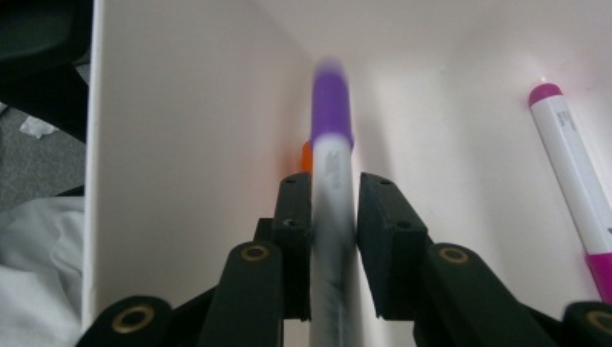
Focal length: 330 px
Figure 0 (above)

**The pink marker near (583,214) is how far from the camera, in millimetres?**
158mm from the camera.

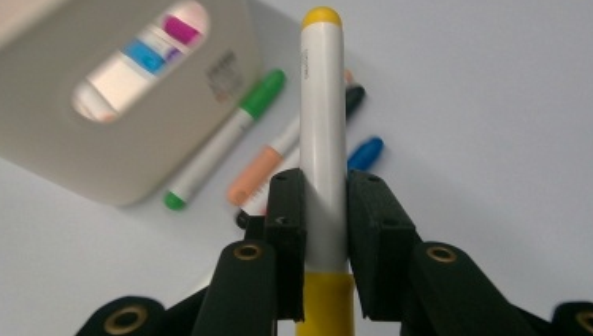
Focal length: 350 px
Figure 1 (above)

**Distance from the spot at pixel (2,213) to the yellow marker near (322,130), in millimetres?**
The distance is about 289mm.

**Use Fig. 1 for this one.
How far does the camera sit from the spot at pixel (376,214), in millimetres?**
Close to 77mm.

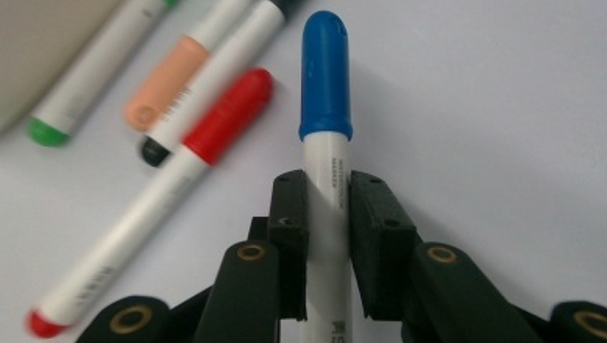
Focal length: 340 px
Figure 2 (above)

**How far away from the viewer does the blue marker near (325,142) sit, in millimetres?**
That's 97mm.

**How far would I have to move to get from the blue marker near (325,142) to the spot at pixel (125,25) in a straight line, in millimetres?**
Roughly 126mm.

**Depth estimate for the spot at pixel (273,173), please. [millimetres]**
Close to 147mm.

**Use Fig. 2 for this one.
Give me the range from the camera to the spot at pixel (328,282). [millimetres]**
86mm or so.

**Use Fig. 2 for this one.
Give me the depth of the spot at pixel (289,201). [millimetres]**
83mm.

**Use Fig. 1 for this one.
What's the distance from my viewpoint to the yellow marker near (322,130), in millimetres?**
113mm from the camera.

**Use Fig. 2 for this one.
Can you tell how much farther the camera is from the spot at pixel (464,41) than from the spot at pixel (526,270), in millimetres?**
The spot at pixel (464,41) sits 29mm further back.

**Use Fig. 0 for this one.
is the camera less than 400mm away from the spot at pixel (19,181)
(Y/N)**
N

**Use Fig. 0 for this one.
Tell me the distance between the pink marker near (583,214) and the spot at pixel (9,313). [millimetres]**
About 374mm apart.

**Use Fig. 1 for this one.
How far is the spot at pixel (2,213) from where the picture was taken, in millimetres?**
265mm from the camera.

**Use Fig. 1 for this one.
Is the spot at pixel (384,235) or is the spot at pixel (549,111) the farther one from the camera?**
My answer is the spot at pixel (549,111).

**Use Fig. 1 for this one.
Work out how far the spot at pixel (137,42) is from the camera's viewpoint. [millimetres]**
The camera is 300mm from the spot at pixel (137,42).

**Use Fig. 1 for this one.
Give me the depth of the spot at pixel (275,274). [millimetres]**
Around 63mm.

